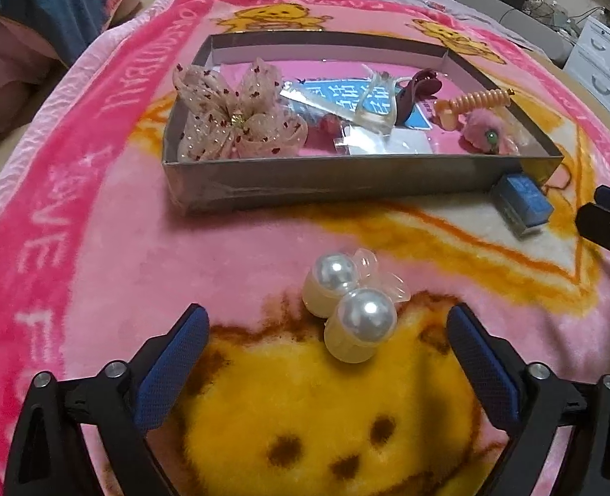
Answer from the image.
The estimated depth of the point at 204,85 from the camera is 17.6 centimeters.
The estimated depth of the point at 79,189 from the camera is 17.4 centimeters.
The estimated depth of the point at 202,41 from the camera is 32.8 centimeters.
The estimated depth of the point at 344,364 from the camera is 12.4 centimeters.
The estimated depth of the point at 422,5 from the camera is 59.5 centimeters.
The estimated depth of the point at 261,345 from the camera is 12.6 centimeters.
